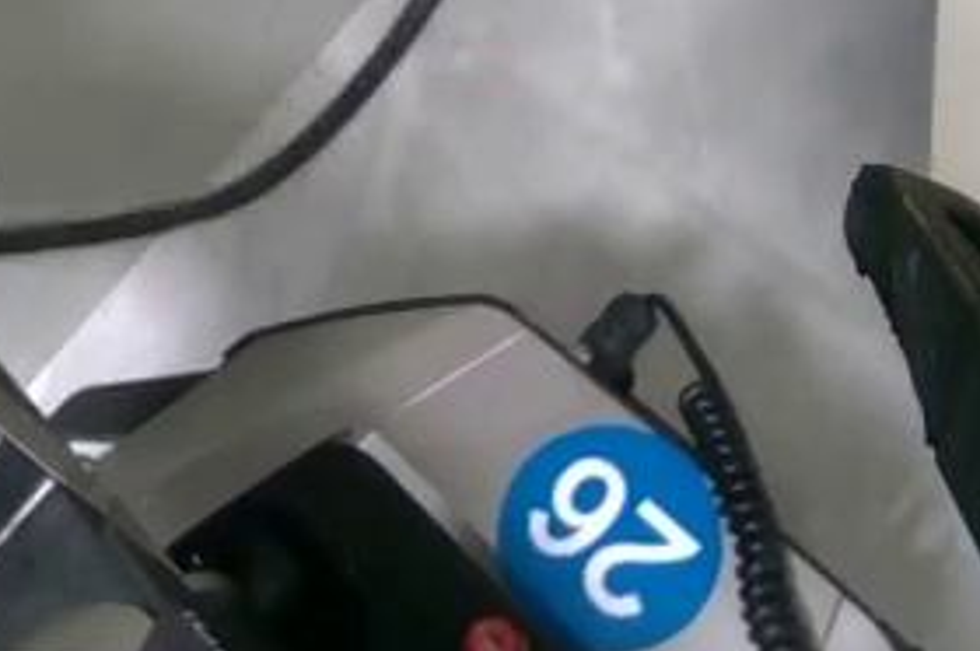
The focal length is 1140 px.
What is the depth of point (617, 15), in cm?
84.4
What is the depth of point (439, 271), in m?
0.866
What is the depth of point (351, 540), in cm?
54.7
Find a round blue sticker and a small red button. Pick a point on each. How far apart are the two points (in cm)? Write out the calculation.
Round blue sticker: pixel (610, 537), depth ≈ 49.6 cm
Small red button: pixel (495, 645), depth ≈ 49.9 cm
Difference across the image ≈ 7.0 cm
Depth difference = 49.9 - 49.6 = 0.3 cm
Straight-line distance = √(difference across the image² + depth difference²) = √(7.0² + 0.3²) = 7.0 cm
